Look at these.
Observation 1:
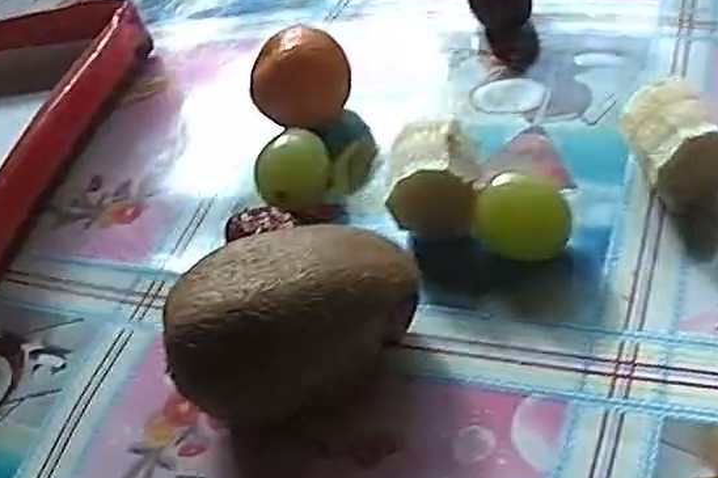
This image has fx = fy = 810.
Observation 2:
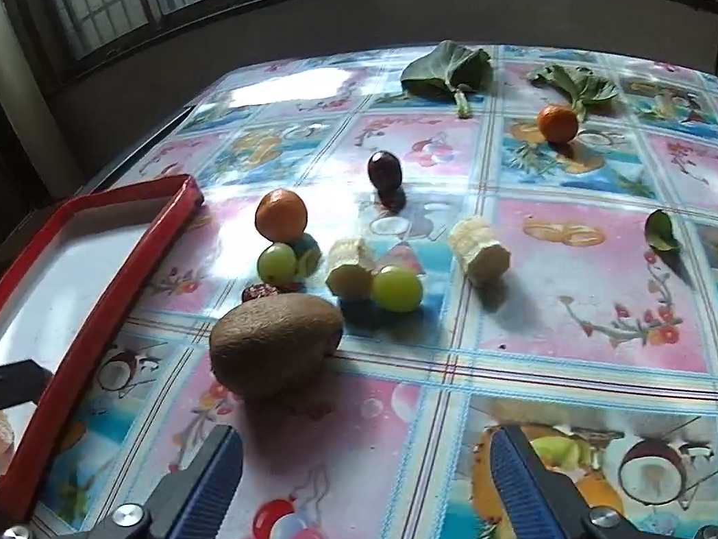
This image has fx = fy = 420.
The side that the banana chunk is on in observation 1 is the right.
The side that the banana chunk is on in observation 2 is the right.
